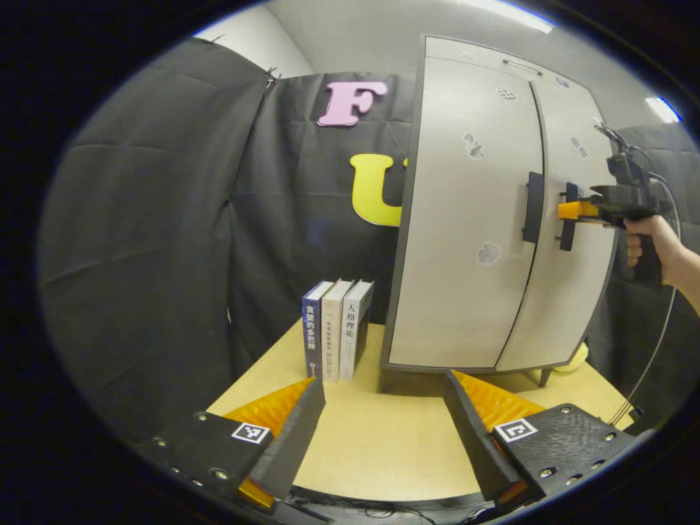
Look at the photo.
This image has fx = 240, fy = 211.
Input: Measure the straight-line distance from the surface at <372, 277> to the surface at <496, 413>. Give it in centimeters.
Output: Roughly 84.2 centimeters in a straight line.
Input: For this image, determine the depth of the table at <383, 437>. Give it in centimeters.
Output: Depth: 36.6 centimeters.
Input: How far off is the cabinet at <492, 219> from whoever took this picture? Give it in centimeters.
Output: It's roughly 36.6 centimeters from the lens.
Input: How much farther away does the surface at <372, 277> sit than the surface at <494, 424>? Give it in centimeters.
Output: About 85.0 centimeters further away.
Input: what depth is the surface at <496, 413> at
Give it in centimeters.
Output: 7.5 centimeters from the camera.
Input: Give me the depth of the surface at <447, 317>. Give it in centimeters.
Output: Maybe 43.1 centimeters.
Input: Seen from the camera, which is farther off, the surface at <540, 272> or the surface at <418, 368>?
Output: The surface at <418, 368>, it's more distant.
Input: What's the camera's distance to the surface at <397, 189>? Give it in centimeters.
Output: It's roughly 83.6 centimeters from the lens.
